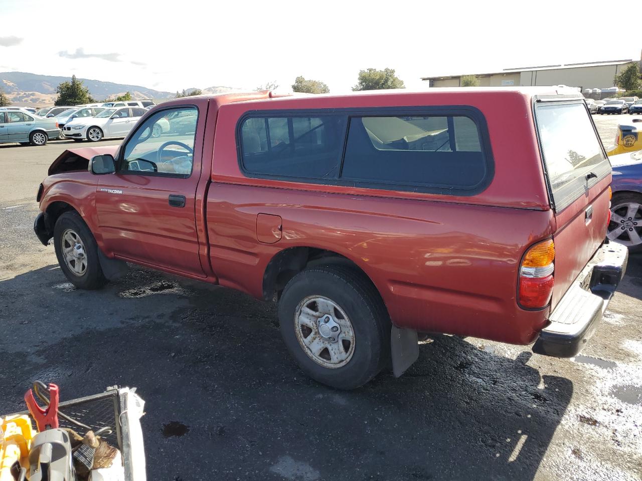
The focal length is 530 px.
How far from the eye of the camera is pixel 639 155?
6203 millimetres

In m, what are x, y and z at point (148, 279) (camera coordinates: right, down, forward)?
(-1.88, 0.43, 5.77)

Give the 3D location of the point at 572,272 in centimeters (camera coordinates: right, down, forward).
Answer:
(149, 19, 312)

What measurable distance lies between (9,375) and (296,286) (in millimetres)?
2209

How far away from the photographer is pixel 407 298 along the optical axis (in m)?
3.04

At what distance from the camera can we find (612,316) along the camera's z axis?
4.62 meters

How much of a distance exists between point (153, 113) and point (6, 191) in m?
8.41

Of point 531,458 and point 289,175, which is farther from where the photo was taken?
point 289,175

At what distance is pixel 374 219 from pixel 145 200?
2227 millimetres

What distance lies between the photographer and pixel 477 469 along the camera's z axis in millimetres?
2785

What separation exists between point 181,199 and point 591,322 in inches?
115

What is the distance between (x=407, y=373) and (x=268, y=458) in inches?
50.2

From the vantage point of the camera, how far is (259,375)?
12.2 ft

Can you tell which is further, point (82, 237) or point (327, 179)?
point (82, 237)

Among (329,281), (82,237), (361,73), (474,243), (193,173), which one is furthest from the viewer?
(361,73)

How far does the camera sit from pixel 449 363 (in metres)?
3.88

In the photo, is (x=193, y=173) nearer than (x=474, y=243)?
No

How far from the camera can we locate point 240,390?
3.55m

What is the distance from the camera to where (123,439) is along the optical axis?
2021 mm

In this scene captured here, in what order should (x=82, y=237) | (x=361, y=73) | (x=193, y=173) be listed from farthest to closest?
(x=361, y=73) > (x=82, y=237) > (x=193, y=173)

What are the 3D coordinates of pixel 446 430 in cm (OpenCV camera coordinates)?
(74, 112, 311)

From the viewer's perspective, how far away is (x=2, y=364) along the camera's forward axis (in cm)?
396

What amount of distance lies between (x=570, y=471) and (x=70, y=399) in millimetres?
3086
